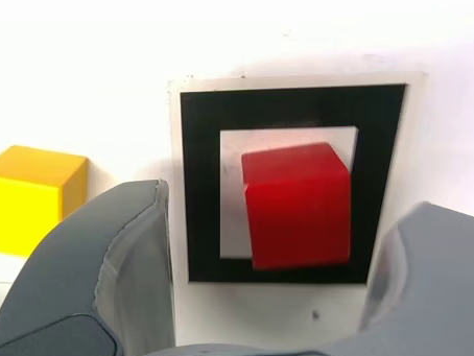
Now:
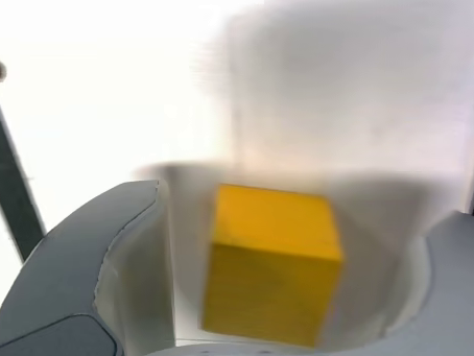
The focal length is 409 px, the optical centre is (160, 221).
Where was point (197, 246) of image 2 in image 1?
hidden
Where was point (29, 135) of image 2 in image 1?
out of view
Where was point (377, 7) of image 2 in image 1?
[90, 22]
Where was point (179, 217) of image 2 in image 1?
out of view
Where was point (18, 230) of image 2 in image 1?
out of view
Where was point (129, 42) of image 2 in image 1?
out of view
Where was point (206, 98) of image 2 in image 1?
out of view
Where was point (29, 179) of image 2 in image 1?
out of view
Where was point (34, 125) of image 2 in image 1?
out of view
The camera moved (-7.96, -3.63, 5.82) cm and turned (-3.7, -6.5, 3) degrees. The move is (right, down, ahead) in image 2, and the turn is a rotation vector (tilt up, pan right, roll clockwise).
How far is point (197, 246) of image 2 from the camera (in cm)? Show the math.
Match in image 1: hidden, so can't triangulate
Depth by eye ≈ 17.8 cm
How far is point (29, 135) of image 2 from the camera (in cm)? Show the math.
Match in image 1: out of view, so can't triangulate
Depth by eye ≈ 16.6 cm
